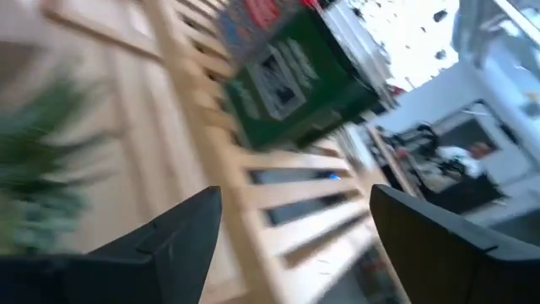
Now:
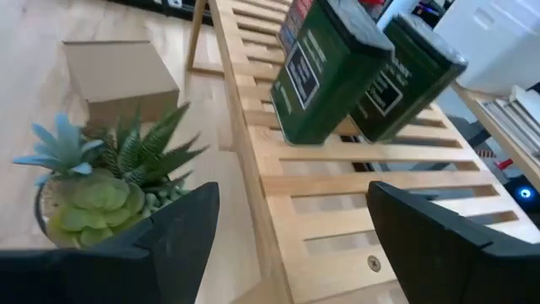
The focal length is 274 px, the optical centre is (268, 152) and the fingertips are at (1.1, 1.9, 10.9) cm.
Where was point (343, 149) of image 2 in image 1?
[283, 158]
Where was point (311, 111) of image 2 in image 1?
[288, 123]
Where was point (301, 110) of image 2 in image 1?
[274, 119]
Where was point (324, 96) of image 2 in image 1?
[307, 112]
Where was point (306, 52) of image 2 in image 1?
[288, 62]
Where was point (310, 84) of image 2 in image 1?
[287, 95]
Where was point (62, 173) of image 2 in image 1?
out of view
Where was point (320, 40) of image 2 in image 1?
[312, 55]
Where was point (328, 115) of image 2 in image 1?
[299, 129]
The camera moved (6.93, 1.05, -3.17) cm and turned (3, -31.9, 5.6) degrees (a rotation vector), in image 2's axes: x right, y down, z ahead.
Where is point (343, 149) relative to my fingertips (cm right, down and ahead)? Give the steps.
Same point in image 1: (283, 158)
Lens distortion: small
Without the rotation = (283, 158) rotated by (-3, 31.9, -5.6) degrees = (462, 165)
Shift in x = 462 - 343 = 119 px
Pixels from centre = 462 - 268 = 194 px
Depth = (focal length · move right - pixels from centre · move ahead) / shift = (274 · 6.93 - 194 · (-3.17)) / 119 = (1898.82 - (-614.98)) / 119 = 2513.8 / 119 = 21.1 cm
Right of the camera = (x - centre x) · depth / focal length = (343 - 268) · 21.1 / 274 = 5.8 cm
Down from the camera = (y - centre y) · depth / focal length = (149 - 152) · 21.1 / 274 = -0.2 cm
Offset = (right, down, depth) - fingertips = (5.8, -0.2, 21.1) - (1.1, 1.9, 10.9) = (4.7, -2.1, 10.2) cm
Between the fingers? no
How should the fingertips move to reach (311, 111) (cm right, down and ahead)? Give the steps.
Same point in image 1: (288, 123)
Lens distortion: small
Without the rotation = (288, 123) rotated by (-3, 31.9, -5.6) degrees = (463, 122)
Shift in x = 463 - 311 = 152 px
Pixels from centre = 463 - 268 = 195 px
Depth = (focal length · move right - pixels from centre · move ahead) / shift = (274 · 6.93 - 195 · (-3.17)) / 152 = (1898.82 - (-618.15)) / 152 = 2516.97 / 152 = 16.6 cm
Right of the camera = (x - centre x) · depth / focal length = (311 - 268) · 16.6 / 274 = 2.6 cm
Down from the camera = (y - centre y) · depth / focal length = (111 - 152) · 16.6 / 274 = -2.5 cm
Offset = (right, down, depth) - fingertips = (2.6, -2.5, 16.6) - (1.1, 1.9, 10.9) = (1.5, -4.4, 5.7) cm
Between the fingers? no
